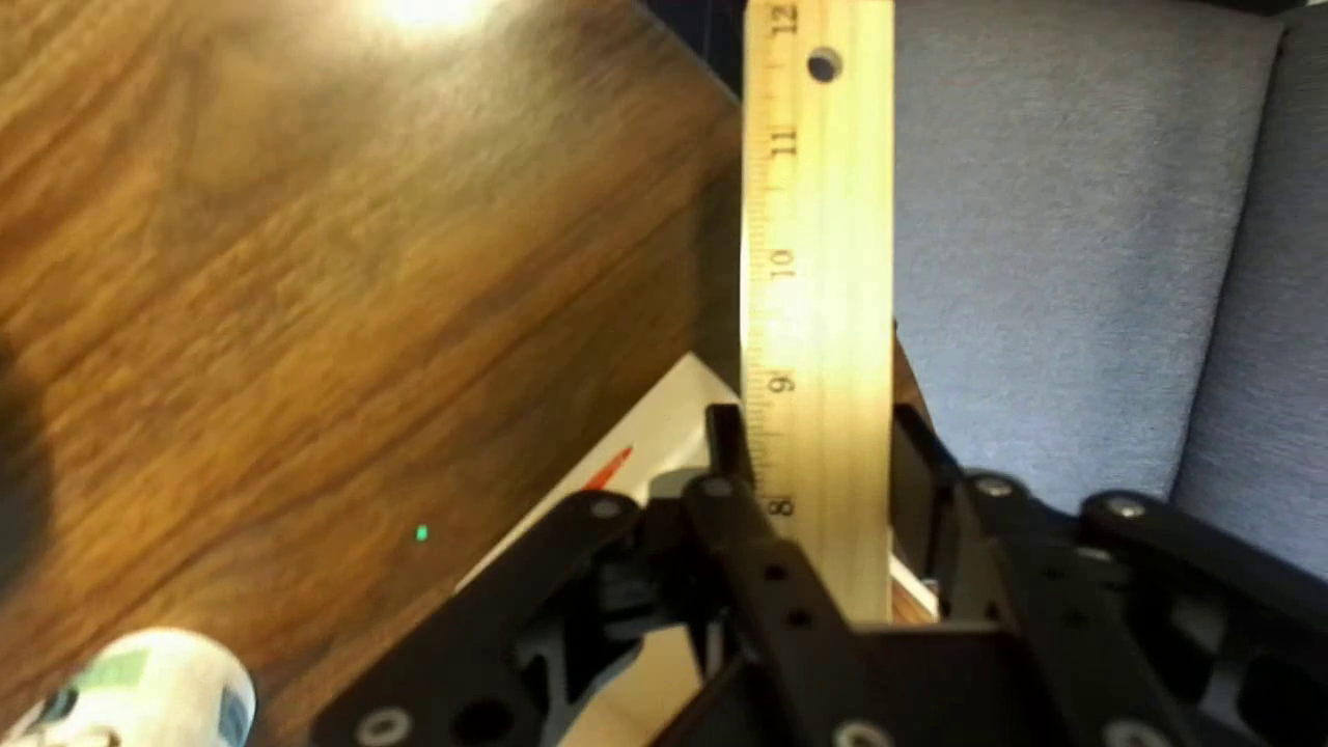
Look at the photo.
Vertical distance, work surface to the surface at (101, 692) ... 0.045 metres
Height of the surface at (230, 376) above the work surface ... 0.000 metres
